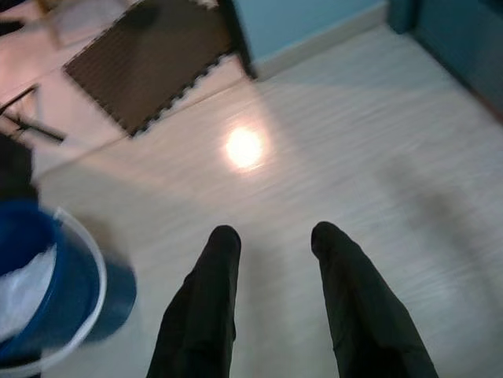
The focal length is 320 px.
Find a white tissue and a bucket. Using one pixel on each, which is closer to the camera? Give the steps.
White tissue: at (23, 287), depth ≈ 69.9 cm
Bucket: at (88, 301), depth ≈ 62.6 cm
Depths: 62.6 < 69.9
Closer to the camera: bucket
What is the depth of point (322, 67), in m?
0.923
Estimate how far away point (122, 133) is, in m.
1.031
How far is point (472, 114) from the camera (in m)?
0.796
